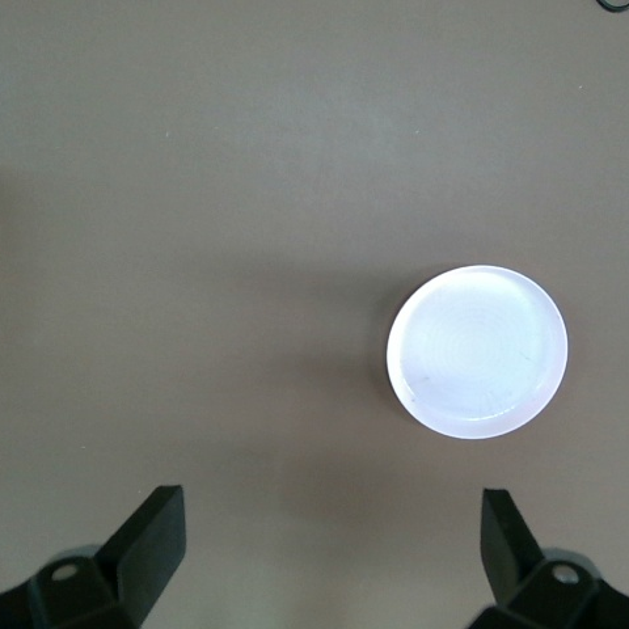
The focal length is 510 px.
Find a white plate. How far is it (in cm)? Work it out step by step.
Location: (477, 340)
Opposite edges: (387, 352), (566, 352)
Size in the image = 566 − 387 = 179 px
Actual size ≈ 18.8 cm
Distance = focal length × actual size / size in the image = 510 × 18.8 / 179 = 53.6 cm
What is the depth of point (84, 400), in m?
0.554
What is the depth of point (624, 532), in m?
0.594
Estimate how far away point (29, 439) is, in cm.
56.4
